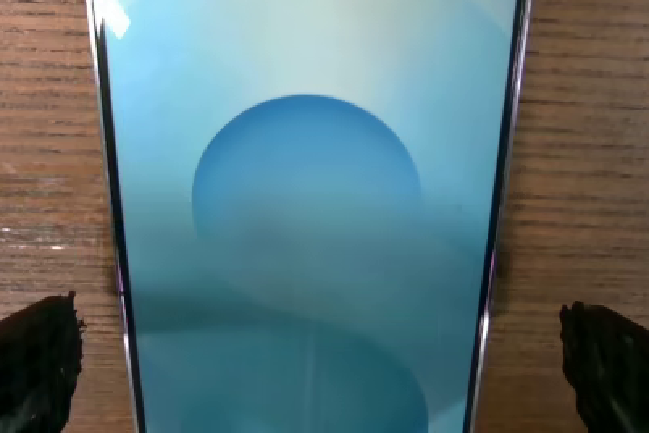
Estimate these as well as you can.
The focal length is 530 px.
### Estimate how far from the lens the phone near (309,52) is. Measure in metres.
About 0.09 m.

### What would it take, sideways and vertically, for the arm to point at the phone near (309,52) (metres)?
Left: 0.00 m, then up: 0.05 m.

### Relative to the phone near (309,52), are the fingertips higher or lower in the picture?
Lower.

